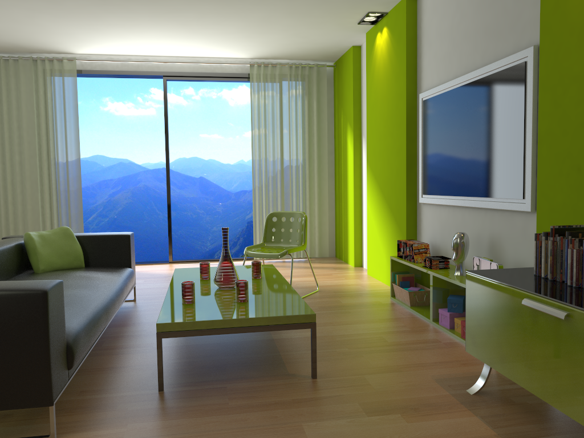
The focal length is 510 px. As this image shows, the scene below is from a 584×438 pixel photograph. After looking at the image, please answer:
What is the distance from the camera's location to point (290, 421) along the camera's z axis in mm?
2181

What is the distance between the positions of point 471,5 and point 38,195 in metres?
5.22

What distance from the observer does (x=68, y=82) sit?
20.2 feet

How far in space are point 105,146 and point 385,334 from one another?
33.9 ft

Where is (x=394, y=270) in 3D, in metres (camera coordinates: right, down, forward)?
(0.90, 0.45, 4.42)

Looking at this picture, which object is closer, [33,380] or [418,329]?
[33,380]

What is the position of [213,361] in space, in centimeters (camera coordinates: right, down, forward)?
(-46, 83, 295)

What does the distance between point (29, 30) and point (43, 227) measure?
7.67ft

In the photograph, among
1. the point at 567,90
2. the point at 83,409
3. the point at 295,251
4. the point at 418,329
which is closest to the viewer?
the point at 83,409

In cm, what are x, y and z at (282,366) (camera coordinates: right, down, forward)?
(-5, 83, 284)

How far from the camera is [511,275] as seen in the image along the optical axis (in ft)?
7.73

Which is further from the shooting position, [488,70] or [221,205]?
[221,205]

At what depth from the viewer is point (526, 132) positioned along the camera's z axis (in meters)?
2.94

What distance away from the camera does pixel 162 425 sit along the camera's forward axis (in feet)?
7.11

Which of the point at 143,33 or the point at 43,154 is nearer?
the point at 143,33

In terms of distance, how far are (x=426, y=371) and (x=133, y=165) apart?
1082 centimetres

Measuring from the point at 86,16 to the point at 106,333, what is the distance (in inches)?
120

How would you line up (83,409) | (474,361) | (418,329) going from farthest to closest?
(418,329), (474,361), (83,409)

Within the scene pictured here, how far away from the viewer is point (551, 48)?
2594 millimetres

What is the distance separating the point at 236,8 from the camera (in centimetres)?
463

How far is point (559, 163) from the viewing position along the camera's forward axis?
8.38ft

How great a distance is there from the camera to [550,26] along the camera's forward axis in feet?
8.50

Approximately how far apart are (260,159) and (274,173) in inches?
9.8
